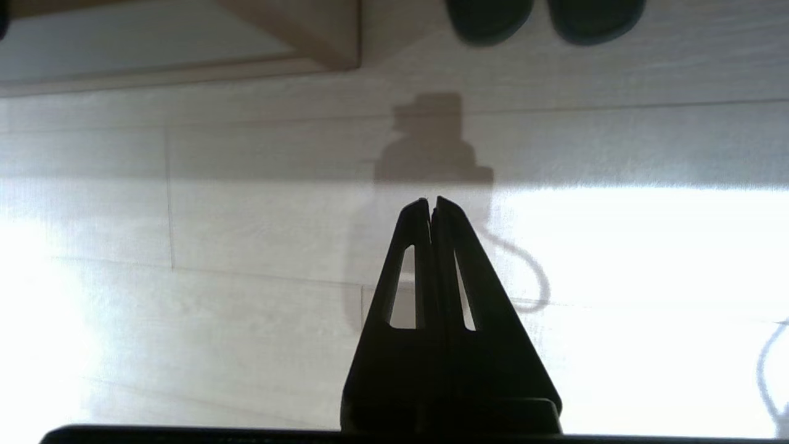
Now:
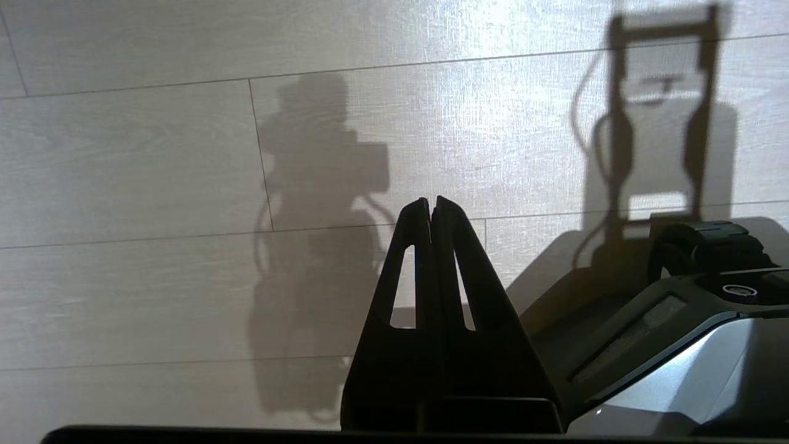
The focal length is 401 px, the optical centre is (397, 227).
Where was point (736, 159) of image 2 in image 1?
out of view
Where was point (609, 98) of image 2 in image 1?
out of view
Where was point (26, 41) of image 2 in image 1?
[192, 226]
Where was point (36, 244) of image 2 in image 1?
[163, 391]
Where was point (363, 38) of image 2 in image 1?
[498, 267]
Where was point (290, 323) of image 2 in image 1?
out of view
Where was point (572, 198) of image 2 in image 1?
out of view
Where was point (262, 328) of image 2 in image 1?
out of view
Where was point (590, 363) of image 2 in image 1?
out of view
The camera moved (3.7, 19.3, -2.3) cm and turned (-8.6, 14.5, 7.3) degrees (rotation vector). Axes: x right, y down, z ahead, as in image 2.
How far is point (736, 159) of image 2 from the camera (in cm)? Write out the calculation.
In image 1: out of view, so can't triangulate
Estimated depth ≈ 49.3 cm
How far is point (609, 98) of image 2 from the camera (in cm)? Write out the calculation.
In image 1: out of view, so can't triangulate
Estimated depth ≈ 47.8 cm
